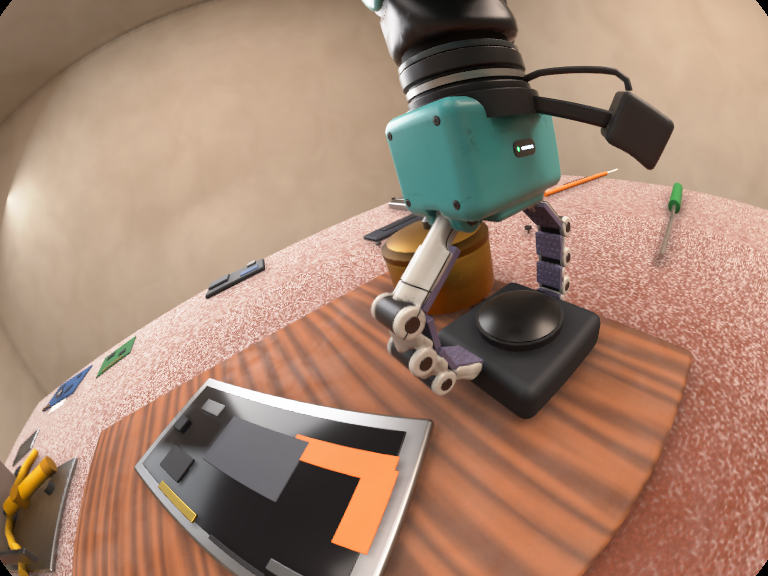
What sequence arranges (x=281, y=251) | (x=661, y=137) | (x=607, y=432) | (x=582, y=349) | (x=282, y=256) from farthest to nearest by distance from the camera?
(x=281, y=251) > (x=282, y=256) > (x=582, y=349) > (x=607, y=432) > (x=661, y=137)

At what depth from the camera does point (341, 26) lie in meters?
1.561

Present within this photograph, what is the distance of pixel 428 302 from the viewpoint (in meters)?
0.120

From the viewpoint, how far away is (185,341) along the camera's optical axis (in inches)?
16.62

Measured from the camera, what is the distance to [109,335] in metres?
1.345

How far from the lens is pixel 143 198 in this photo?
130.7 centimetres

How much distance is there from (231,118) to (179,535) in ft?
6.786

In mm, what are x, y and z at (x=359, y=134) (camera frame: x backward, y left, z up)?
(-1943, 187, 1171)

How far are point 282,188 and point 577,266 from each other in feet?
6.205

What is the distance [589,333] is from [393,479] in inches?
5.75

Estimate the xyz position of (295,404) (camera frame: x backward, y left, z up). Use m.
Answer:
(-0.199, 0.068, -0.090)

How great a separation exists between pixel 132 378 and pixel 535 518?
597 millimetres

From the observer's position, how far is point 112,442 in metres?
0.195

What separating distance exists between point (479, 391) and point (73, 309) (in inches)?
97.72

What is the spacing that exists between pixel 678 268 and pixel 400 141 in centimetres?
34.7

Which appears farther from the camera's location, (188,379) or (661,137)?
(188,379)

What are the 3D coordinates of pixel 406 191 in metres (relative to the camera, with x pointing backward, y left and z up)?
(-0.131, -0.011, 0.046)

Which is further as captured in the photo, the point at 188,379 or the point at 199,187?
the point at 199,187

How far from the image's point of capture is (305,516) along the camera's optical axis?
114 mm

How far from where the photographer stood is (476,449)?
137 millimetres

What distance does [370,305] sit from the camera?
31.7 centimetres

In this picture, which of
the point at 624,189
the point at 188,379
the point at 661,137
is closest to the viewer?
the point at 661,137
